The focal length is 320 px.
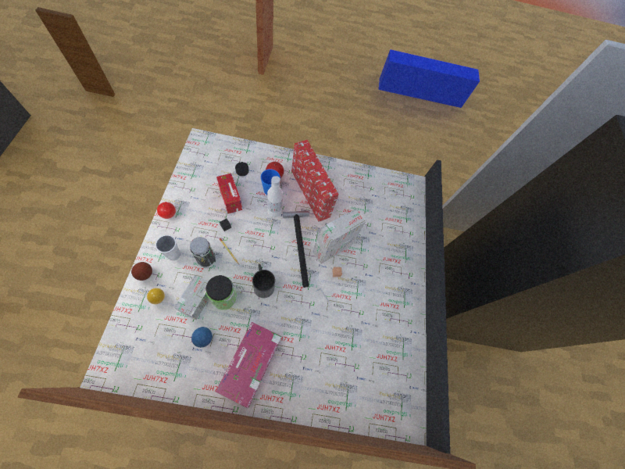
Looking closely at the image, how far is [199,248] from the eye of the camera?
1.070m

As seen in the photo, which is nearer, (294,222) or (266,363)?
(266,363)

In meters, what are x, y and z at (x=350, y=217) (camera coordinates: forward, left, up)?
(1.113, -0.133, 0.059)

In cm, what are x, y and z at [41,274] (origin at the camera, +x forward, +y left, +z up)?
(197.4, 169.6, -25.1)

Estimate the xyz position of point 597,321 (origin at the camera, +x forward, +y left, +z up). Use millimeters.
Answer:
(1355, -1221, -373)

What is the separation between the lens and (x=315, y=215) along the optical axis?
1.349m

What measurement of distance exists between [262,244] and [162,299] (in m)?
0.409

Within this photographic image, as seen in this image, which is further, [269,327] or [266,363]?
[269,327]

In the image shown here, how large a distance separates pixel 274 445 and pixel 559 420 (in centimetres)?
179.0

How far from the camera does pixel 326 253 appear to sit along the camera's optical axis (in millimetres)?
1174

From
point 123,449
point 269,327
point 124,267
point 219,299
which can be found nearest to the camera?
point 219,299

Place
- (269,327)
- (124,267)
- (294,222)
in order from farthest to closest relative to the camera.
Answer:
(124,267), (294,222), (269,327)

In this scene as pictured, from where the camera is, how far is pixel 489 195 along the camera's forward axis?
6.754 ft

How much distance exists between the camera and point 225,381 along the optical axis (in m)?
1.002

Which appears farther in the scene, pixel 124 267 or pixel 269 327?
pixel 124 267

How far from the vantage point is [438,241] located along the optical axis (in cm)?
124.4

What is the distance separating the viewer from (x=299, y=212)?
132.2cm

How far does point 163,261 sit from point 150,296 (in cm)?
15.7

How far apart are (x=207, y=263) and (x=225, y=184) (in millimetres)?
334

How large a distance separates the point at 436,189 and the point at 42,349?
90.04 inches

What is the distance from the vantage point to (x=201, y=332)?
104.0 cm

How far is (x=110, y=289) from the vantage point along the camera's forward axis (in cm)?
198.9

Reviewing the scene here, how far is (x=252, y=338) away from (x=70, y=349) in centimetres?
144.7
